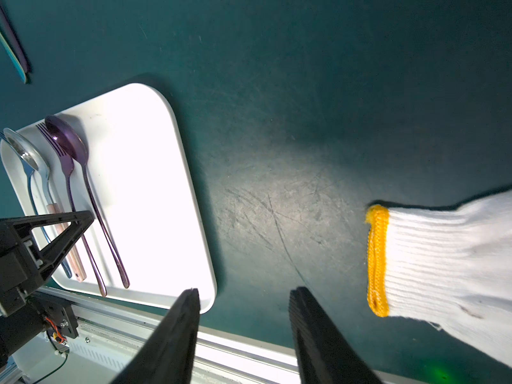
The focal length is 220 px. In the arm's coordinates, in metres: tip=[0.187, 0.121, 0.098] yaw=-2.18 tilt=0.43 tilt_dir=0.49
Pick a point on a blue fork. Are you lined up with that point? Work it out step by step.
Blue fork: at (30, 172)
Spot straight below the gripper: (288, 223)
Error right in the picture ≈ -0.357 m
Error up in the picture ≈ 0.012 m
Picture right, in the arm's axes = (cos(yaw), sin(yaw)) = (cos(-2.18), sin(-2.18)) = (-0.572, -0.820)
Picture up, in the arm's axes = (-sin(yaw), cos(yaw)) = (0.820, -0.572)
Move = error right × picture right + error up × picture up = -0.357 × (-0.572, -0.820) + 0.012 × (0.820, -0.572) = (0.214, 0.286) m
Target = tip + move = (0.187, 0.121) + (0.214, 0.286) = (0.401, 0.407) m
Distance to move = √(0.214² + 0.286²) = 0.357 m
Lined up (within 0.02 m)? 0.357 ≥ 0.02, so no
